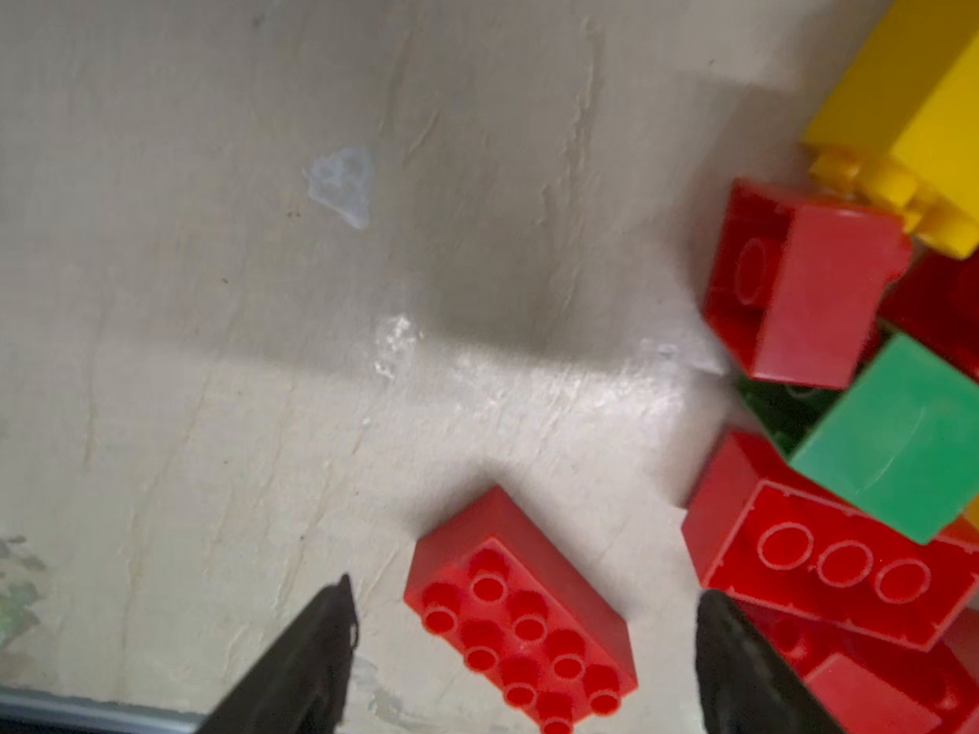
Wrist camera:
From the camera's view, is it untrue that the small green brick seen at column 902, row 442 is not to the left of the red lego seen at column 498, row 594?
no
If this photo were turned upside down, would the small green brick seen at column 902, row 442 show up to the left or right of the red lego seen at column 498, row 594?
left
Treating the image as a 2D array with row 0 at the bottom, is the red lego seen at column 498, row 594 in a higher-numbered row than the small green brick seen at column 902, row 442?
no
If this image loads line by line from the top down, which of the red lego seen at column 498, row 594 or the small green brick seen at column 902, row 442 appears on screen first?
the small green brick
